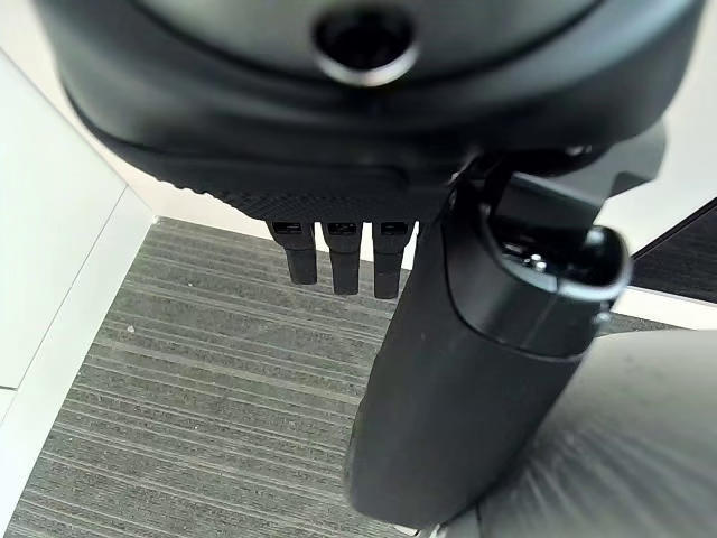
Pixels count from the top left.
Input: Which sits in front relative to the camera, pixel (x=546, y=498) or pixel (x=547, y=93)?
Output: pixel (x=547, y=93)
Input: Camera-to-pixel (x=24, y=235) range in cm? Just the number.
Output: 46.9
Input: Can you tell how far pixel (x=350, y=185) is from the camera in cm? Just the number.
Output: 6.4
